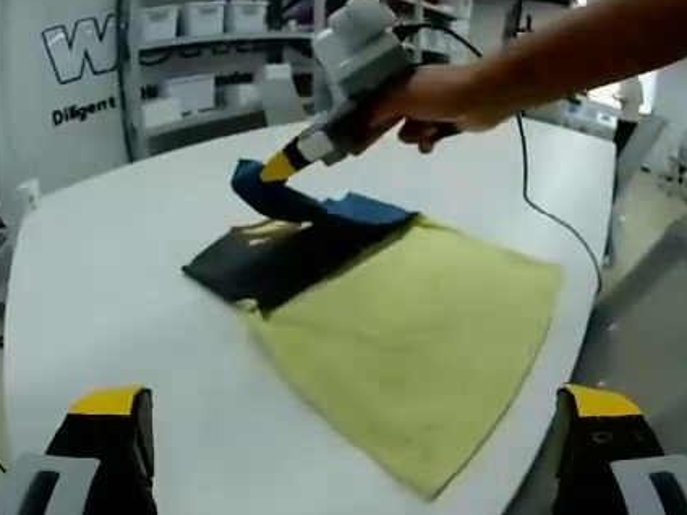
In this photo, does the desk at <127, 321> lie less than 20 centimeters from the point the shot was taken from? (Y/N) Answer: N.
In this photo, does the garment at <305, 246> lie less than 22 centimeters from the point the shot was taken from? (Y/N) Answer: N.
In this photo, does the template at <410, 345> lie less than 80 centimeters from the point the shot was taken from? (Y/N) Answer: Y.
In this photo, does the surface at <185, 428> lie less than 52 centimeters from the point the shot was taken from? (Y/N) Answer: Y.
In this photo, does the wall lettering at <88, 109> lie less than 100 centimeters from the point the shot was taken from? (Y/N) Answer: N.
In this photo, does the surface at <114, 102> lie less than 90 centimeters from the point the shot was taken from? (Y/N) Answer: N.
